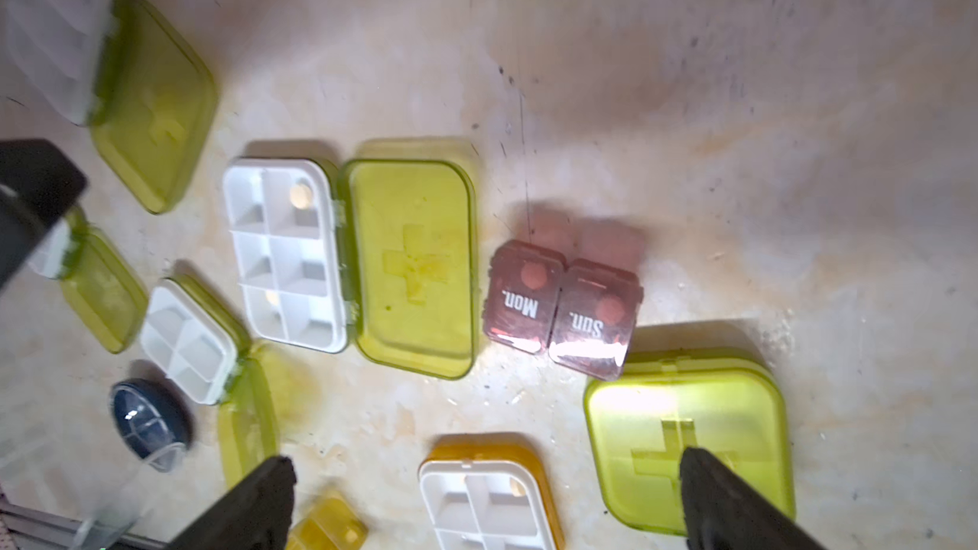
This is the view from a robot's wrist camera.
Input: If the robot exchanged the positions of the closed green pillbox located at (687,435) and the open orange-yellow pillbox located at (488,520), would the open orange-yellow pillbox located at (488,520) appear on the right or left of the closed green pillbox located at (687,435)?
Output: right
Input: After spinning the image a half circle, would the closed green pillbox located at (687,435) lie left or right of centre?
Output: left
Input: With y measured downward from the top of the image, whose center has the lower y number, the closed green pillbox located at (687,435) or the open orange-yellow pillbox located at (488,520)?
Output: the closed green pillbox
